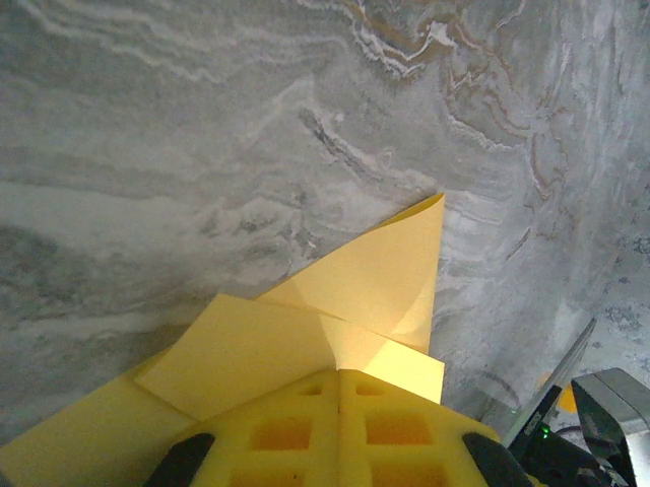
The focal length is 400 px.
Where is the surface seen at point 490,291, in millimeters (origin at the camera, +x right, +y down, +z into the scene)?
(65, 19, 162)

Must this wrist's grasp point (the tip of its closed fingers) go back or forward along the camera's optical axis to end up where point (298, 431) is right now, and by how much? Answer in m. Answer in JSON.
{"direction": "back", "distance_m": 0.022}

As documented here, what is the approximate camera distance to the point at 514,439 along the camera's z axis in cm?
39.7

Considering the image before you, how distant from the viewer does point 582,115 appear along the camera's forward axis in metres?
0.18

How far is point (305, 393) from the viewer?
79 millimetres

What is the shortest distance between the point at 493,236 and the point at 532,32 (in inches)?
2.56

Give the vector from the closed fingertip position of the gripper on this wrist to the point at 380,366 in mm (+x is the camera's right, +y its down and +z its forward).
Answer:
(12, -2, 13)

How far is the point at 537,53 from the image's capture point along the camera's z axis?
118mm

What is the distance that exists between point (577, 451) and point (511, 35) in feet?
1.41

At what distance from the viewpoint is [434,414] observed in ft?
0.23

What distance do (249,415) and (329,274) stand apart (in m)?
0.03

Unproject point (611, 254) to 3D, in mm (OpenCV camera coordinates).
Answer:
(340, 12, 476)

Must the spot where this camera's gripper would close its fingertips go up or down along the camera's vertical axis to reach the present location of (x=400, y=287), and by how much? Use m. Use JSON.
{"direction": "up", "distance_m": 0.024}

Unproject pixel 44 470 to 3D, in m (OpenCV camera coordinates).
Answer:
(-0.036, 0.028, 0.049)

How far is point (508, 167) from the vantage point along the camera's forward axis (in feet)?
0.43

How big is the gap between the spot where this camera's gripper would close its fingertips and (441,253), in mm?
50

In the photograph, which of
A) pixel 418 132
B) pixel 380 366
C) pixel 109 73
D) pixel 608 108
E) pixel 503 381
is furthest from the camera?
pixel 503 381

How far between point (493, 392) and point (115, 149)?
0.800 feet

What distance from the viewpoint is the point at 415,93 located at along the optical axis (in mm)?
80

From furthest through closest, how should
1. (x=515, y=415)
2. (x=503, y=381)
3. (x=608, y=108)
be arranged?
(x=515, y=415)
(x=503, y=381)
(x=608, y=108)

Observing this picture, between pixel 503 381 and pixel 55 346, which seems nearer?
pixel 55 346

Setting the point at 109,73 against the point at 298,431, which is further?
the point at 298,431

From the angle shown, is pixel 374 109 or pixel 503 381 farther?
pixel 503 381

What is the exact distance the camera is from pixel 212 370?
0.07 m

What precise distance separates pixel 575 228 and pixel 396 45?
0.23m

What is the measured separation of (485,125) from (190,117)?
0.283 feet

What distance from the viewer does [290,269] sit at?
2.78 inches
